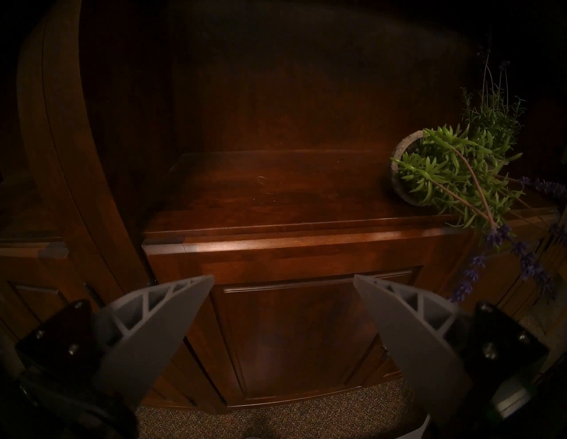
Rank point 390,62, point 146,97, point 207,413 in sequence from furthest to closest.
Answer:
1. point 207,413
2. point 390,62
3. point 146,97

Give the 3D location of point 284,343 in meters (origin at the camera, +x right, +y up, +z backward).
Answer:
(0.004, -0.214, -0.358)

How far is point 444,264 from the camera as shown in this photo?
292 mm

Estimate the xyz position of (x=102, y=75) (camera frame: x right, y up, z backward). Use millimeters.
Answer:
(-157, 126, -147)

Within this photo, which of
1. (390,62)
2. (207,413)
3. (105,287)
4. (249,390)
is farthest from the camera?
(207,413)

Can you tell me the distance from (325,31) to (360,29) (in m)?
0.072

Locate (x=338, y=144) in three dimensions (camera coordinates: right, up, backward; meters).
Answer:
(0.129, 0.173, -0.480)

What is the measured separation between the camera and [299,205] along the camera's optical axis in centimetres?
27.2

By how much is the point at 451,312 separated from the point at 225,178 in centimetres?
32.4

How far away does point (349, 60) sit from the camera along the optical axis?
38.5 centimetres

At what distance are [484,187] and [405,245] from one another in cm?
10.7

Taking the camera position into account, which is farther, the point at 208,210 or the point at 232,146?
the point at 232,146

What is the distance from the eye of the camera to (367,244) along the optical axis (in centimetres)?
24.1

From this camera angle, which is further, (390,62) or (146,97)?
(390,62)

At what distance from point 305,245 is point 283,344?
22.8 cm

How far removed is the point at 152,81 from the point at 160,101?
42mm

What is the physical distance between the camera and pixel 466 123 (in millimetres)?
375

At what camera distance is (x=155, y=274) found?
225 millimetres

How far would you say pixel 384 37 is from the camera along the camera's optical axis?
362 millimetres

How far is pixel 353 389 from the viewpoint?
0.623m

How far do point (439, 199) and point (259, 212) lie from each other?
201mm

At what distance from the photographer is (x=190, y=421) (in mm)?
586

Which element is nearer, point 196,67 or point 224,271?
point 224,271
